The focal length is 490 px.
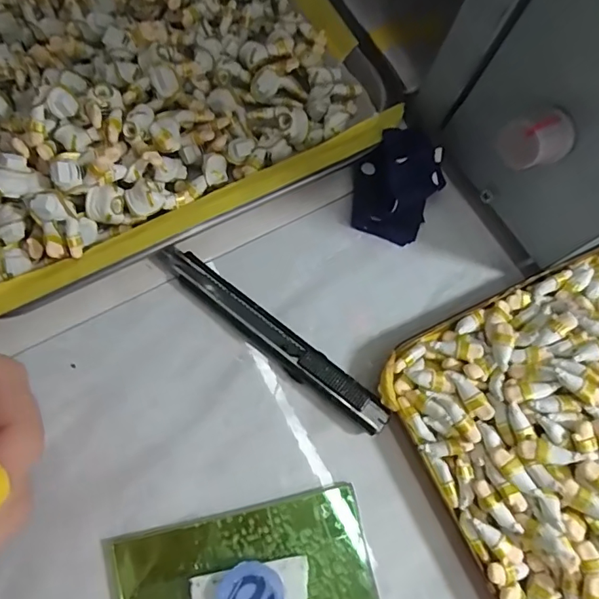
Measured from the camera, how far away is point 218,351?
0.764 feet

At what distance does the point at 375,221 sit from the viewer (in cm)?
25.9

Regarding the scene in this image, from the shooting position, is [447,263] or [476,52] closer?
[476,52]

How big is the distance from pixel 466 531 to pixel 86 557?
16.0 cm

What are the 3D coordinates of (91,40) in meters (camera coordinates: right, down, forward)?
(-0.115, -0.143, 0.250)

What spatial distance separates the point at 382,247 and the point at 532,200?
2.86 inches

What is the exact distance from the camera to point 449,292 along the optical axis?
0.260 metres

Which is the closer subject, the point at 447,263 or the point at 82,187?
the point at 82,187

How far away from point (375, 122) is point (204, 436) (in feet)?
0.591

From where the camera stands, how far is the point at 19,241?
221mm

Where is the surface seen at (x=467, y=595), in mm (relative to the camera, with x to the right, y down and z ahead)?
(68, 122, 219)

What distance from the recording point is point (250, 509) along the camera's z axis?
0.215 metres

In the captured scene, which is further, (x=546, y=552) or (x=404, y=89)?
(x=404, y=89)

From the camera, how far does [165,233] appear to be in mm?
229

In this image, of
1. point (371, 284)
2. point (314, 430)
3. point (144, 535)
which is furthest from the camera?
point (371, 284)

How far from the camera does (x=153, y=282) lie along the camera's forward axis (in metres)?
0.242

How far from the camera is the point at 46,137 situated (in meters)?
0.217

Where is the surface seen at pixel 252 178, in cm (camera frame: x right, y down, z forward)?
(-2.5, -6.2, 24.5)

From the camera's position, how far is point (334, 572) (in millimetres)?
211

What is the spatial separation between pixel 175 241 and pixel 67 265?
5.2 cm

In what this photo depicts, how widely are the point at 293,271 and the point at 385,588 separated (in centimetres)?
14.6

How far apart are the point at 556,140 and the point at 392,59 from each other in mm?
105

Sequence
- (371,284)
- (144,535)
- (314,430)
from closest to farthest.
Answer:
(144,535)
(314,430)
(371,284)
